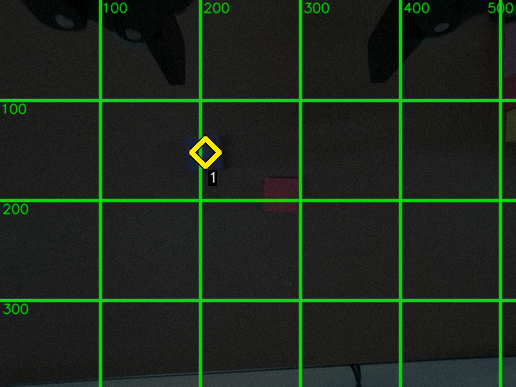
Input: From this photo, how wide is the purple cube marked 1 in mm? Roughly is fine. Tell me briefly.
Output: About 66mm, judging by the image.
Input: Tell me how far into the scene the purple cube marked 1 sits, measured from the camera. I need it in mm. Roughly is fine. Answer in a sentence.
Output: That's 545mm.
